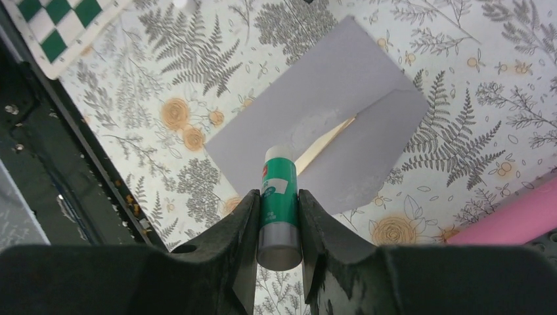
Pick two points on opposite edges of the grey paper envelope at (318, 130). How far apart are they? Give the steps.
Actual size ≈ 16.3 cm
Opposite edges: (274, 82), (375, 193)
Size in the image = √((375 - 274)² + (193 - 82)²) = 150 px
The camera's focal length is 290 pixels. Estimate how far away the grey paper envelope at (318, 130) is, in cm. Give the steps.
Depth = focal length × actual size / size in the image = 290 × 16.3 / 150 = 31.5 cm
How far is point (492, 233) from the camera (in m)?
0.249
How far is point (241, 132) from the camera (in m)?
0.331
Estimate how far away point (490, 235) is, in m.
0.248
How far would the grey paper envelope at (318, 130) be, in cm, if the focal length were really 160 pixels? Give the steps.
Depth = focal length × actual size / size in the image = 160 × 16.3 / 150 = 17.4 cm
